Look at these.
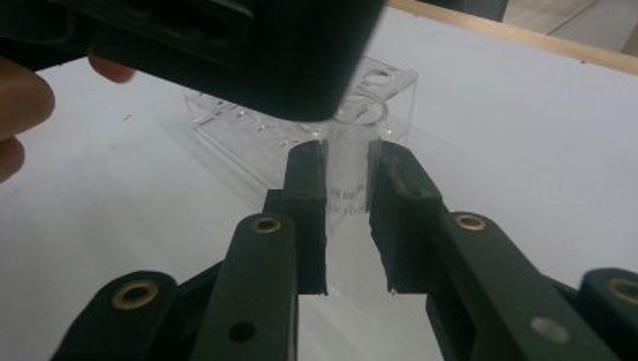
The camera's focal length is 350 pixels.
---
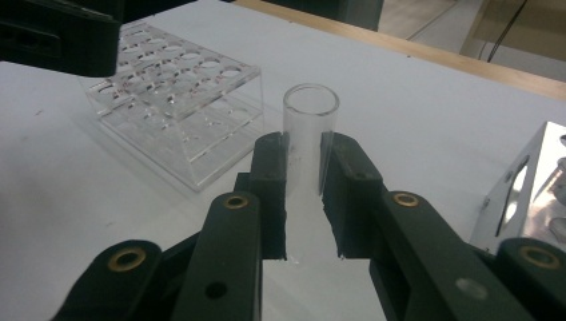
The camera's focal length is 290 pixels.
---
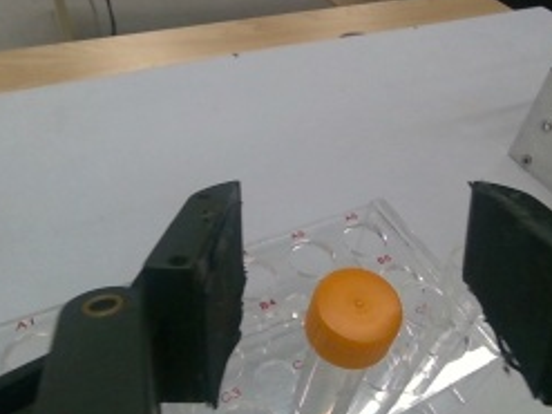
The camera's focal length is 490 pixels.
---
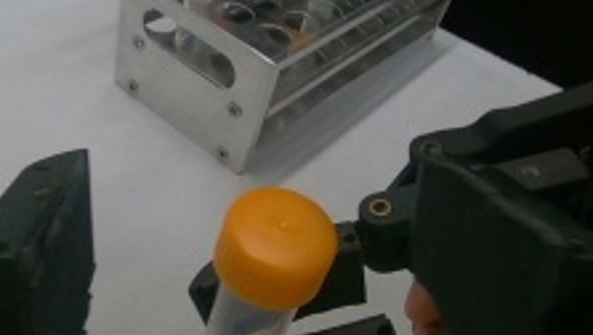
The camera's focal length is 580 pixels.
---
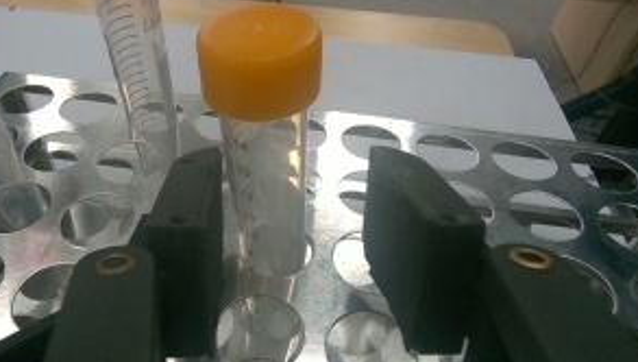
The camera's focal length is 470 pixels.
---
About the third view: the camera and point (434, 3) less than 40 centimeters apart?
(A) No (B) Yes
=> A
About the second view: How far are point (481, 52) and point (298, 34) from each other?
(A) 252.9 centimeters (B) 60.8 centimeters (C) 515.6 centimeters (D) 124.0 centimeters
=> D
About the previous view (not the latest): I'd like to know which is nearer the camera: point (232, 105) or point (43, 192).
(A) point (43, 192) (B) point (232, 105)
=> A
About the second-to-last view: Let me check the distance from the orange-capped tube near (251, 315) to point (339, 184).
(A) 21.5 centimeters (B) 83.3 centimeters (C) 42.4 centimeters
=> A
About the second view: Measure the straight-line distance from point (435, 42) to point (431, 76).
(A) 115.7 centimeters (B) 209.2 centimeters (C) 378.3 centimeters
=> B
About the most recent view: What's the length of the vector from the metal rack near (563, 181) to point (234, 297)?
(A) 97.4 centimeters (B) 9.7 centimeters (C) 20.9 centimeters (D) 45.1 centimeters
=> B
